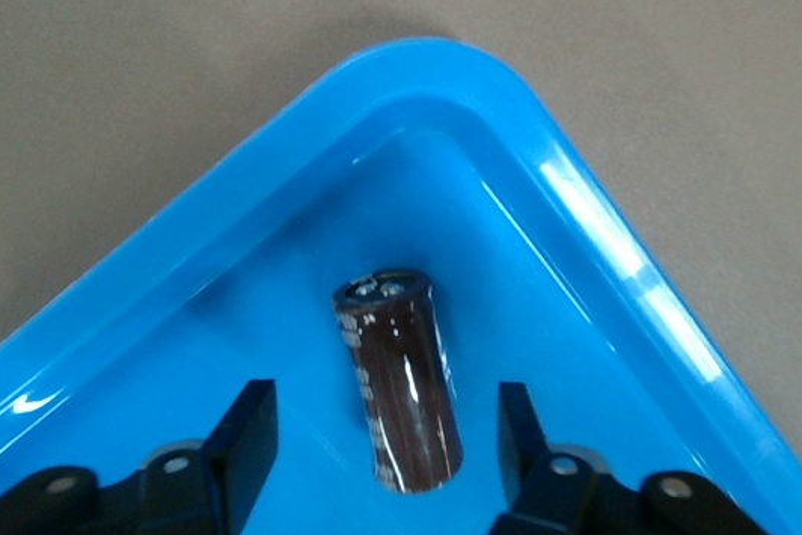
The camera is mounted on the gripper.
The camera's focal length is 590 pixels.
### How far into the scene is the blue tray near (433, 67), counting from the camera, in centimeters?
It's about 14 cm away.

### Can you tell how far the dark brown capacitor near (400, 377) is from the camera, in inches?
The depth is 6 in.

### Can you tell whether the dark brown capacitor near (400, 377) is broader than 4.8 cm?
nope

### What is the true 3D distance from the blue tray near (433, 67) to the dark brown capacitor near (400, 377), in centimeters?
About 8 cm, straight-line.

